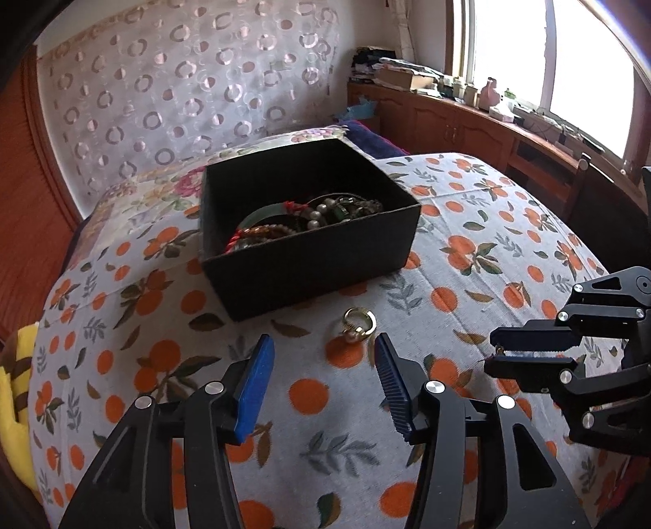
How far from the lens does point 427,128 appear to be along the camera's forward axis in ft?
4.198

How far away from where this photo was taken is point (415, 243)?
19.6 cm

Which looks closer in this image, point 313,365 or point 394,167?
point 313,365

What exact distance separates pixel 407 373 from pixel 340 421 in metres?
0.052

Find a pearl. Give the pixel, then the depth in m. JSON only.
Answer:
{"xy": [360, 323], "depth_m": 0.150}

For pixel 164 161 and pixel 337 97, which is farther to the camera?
pixel 337 97

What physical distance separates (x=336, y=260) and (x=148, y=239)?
0.207m

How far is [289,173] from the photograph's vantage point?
213mm

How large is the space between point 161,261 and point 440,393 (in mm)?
230

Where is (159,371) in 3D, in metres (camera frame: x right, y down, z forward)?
(-0.107, 0.061, 0.127)

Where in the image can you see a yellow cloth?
(16,366)

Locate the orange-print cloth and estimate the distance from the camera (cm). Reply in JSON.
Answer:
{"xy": [467, 243], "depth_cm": 19.6}

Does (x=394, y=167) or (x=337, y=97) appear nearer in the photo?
(x=394, y=167)

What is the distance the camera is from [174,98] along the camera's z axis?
3.937 feet

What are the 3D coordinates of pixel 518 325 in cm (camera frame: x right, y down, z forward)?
(14.2, 3.5, 14.0)

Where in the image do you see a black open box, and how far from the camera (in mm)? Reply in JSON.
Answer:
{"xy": [309, 260], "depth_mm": 134}

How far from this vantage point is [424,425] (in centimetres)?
6.2

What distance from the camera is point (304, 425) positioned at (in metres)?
0.112

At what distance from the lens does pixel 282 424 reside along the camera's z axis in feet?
0.367

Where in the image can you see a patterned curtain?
(183, 81)

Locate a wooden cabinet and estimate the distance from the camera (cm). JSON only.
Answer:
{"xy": [447, 118], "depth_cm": 110.4}

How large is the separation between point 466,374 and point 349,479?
0.089m

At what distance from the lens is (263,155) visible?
196 millimetres
